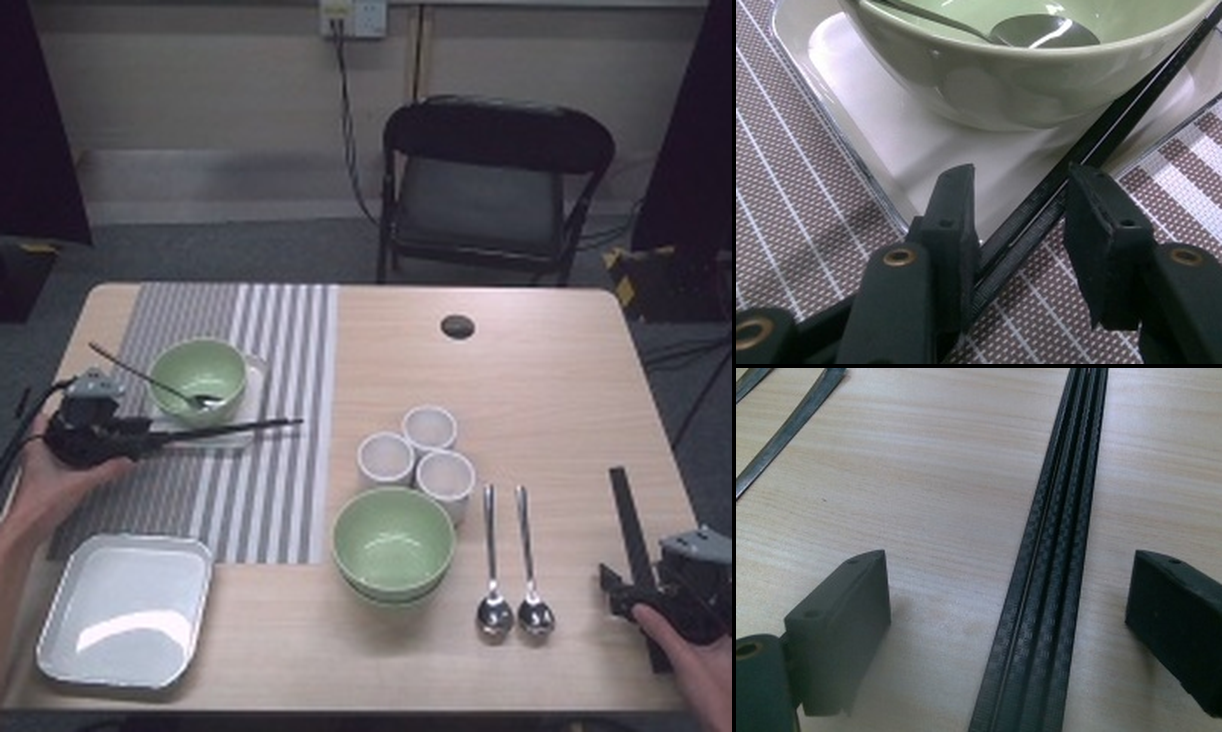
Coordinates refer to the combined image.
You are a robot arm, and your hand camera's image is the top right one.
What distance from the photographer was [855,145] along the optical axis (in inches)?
5.77

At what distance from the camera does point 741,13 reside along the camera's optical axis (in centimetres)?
18.1

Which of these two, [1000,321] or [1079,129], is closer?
[1000,321]

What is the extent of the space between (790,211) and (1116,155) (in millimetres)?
122

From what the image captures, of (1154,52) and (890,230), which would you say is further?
(890,230)

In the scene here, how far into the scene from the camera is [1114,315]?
0.075 m

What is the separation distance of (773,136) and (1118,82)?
12.8 cm

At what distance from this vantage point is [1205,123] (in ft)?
0.508

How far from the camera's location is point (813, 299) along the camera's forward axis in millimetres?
122

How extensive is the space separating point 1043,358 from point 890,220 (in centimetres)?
6.7

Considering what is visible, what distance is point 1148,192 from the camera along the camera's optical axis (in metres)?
0.140

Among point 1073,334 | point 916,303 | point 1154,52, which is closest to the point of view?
point 916,303

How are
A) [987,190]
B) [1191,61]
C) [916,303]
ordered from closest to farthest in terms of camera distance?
[916,303]
[987,190]
[1191,61]

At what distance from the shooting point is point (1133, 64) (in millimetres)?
91

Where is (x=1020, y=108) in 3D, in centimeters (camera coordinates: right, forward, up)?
(1.2, 10.5, 2.0)

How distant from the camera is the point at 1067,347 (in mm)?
116

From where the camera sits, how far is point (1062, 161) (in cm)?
12.9

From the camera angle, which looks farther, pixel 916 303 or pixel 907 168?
pixel 907 168

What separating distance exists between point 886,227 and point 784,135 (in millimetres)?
59

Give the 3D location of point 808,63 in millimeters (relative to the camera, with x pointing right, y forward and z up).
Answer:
(-74, 163, 51)

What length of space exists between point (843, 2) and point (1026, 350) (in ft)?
0.358

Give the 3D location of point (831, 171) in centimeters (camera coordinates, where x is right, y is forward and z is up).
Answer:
(-5.5, 14.2, 0.4)

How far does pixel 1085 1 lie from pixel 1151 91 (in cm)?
5.0
